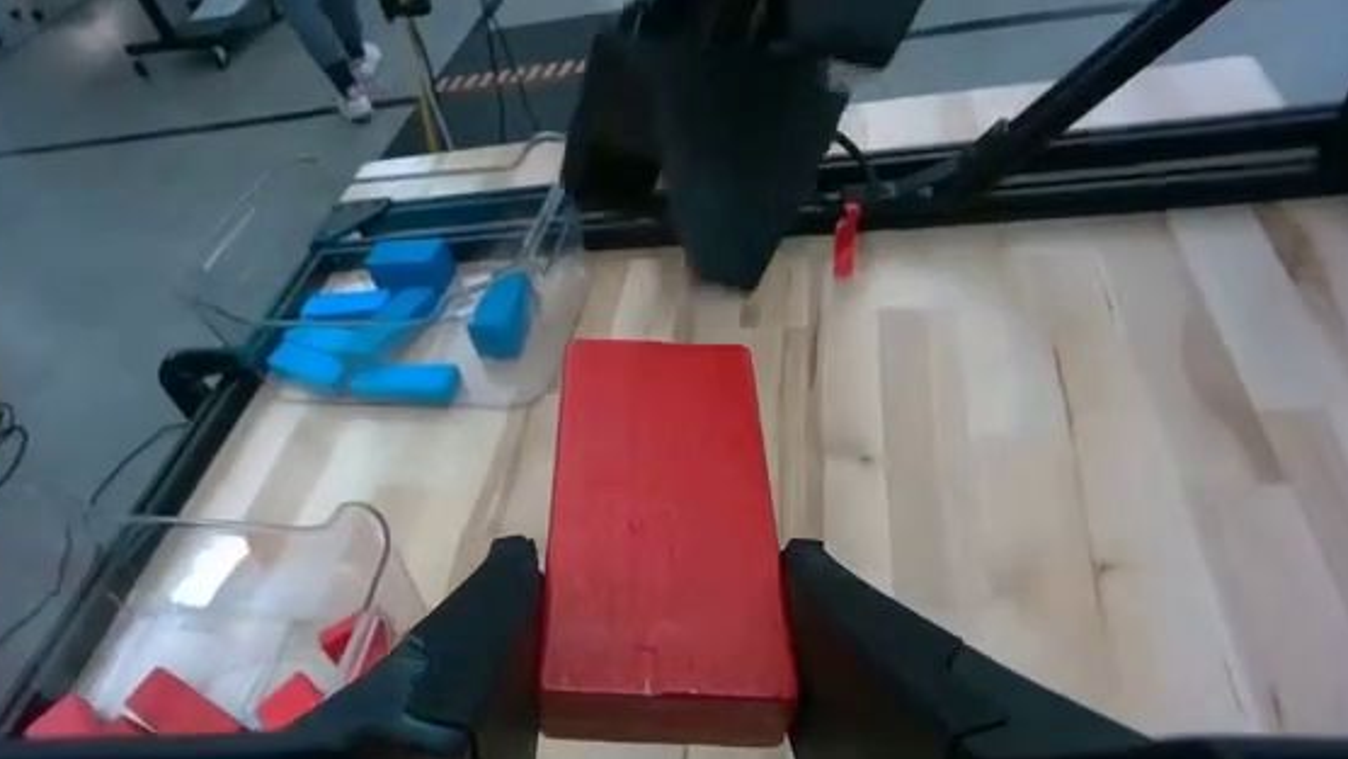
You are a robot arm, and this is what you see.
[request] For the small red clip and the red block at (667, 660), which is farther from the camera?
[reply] the small red clip
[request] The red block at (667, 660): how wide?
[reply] 2.9 cm
